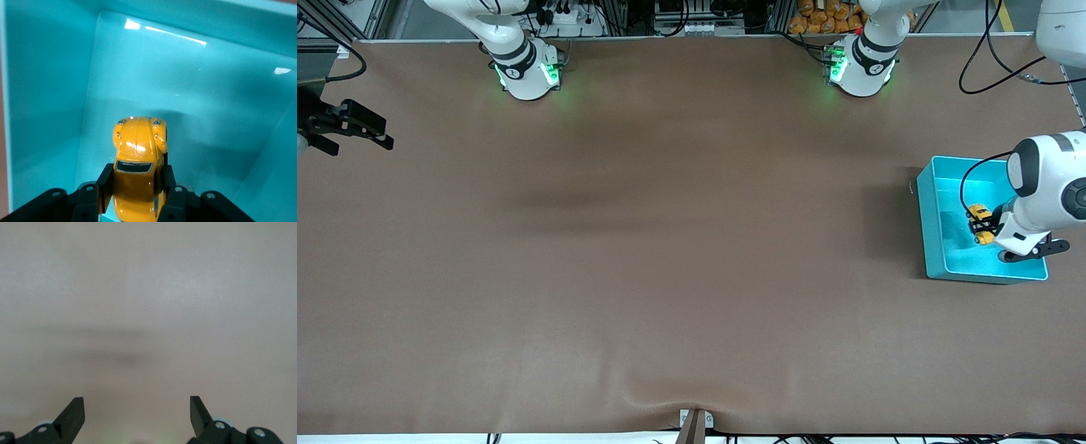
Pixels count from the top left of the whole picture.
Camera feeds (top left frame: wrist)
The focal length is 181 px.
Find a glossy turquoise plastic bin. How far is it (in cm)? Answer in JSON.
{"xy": [42, 92], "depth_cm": 15.9}
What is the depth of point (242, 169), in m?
0.212
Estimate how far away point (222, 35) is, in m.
0.165
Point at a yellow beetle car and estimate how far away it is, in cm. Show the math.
Position in the image: (137, 162)
Opposite edges: (113, 169), (165, 169)
Size in the image = 165 - 113 = 52 px
Actual size ≈ 4.2 cm
Distance from the camera = focal length * actual size / size in the image = 181 * 4.2 / 52 = 14.6 cm
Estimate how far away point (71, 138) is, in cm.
23.2
